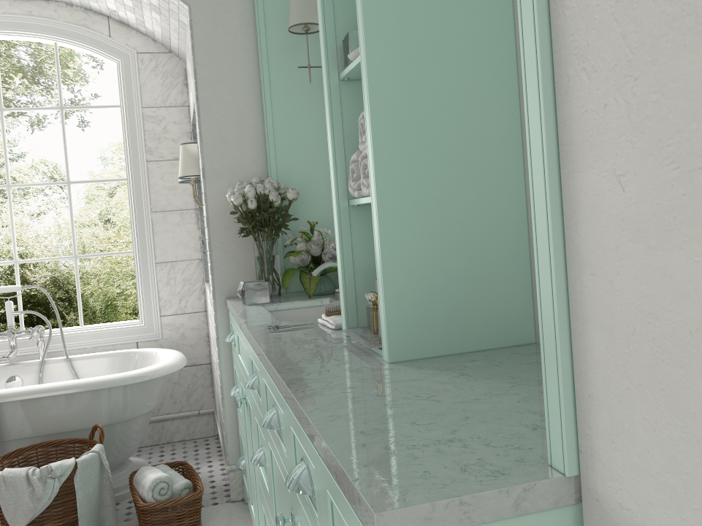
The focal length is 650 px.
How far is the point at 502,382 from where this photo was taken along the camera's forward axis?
1.47 m

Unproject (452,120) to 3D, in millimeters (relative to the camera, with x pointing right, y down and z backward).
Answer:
(276, -389, -1745)

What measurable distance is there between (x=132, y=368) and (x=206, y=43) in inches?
85.4

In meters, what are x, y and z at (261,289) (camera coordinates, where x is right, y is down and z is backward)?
(-0.44, 0.13, -3.21)

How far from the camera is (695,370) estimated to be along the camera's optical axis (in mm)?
711

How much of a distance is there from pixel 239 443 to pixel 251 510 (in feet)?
1.59

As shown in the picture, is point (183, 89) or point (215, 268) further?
point (183, 89)

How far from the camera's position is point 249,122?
3.57 m

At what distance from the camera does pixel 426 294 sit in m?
1.75

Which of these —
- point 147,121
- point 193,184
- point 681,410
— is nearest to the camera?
point 681,410

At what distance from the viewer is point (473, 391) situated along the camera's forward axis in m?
1.41

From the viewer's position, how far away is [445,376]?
5.12ft

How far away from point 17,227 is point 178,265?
219 inches

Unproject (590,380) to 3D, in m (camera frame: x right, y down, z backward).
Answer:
(0.33, 0.16, -0.90)

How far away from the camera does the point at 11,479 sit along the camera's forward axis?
294cm

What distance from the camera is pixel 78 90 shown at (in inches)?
360

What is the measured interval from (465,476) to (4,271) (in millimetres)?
9470

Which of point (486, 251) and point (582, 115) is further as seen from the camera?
point (486, 251)

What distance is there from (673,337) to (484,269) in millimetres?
1057

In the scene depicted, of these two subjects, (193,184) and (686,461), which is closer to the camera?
(686,461)

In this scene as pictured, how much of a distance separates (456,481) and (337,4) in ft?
5.41

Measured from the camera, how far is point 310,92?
3592 mm

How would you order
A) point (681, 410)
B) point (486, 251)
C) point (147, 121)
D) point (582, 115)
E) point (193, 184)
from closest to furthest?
point (681, 410) → point (582, 115) → point (486, 251) → point (193, 184) → point (147, 121)
